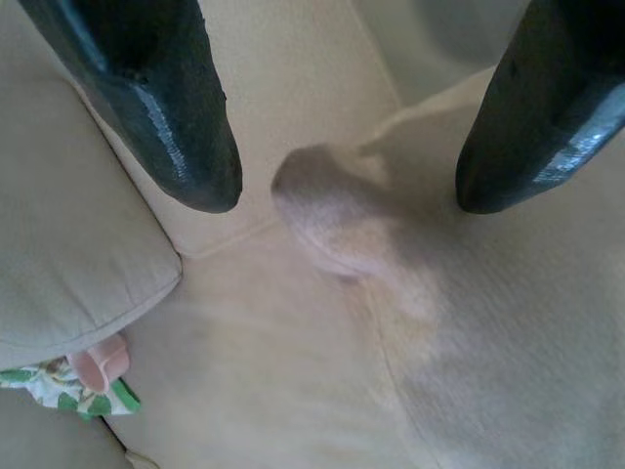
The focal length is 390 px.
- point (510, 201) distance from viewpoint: 0.09 m.
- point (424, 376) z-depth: 0.11 m.
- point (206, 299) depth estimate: 0.36 m.
